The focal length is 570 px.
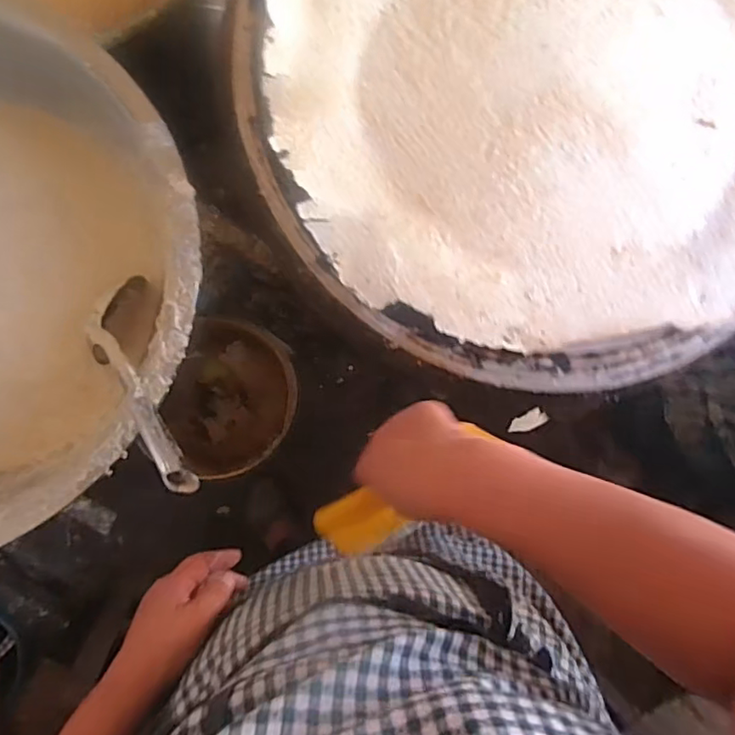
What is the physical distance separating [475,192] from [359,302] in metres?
0.156

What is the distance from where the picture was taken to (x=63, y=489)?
53.9 cm

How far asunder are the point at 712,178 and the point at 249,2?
0.502m

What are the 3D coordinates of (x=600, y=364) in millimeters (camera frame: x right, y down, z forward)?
(233, -7, 567)

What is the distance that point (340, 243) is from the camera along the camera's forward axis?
51.9 cm

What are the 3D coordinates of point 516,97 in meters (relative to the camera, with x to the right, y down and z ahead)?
(0.146, -0.267, 0.535)

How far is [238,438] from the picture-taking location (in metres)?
1.054

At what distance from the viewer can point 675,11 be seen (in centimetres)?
57.0

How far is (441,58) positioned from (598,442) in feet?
3.392

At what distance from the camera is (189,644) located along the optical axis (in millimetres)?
435

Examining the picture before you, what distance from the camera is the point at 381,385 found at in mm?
1266

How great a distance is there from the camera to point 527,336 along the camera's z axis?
527 mm

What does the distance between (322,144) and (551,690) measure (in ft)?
1.478

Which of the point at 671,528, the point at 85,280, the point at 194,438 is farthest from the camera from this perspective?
the point at 194,438

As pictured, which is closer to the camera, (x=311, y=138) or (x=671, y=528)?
(x=671, y=528)

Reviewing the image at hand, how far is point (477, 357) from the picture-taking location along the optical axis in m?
0.547

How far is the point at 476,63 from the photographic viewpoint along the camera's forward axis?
533 millimetres

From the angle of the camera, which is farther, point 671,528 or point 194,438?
point 194,438

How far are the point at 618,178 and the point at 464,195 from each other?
0.164 m

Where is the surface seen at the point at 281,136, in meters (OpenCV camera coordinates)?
(-0.077, -0.212, 0.503)

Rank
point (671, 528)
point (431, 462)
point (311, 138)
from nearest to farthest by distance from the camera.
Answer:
point (671, 528), point (431, 462), point (311, 138)
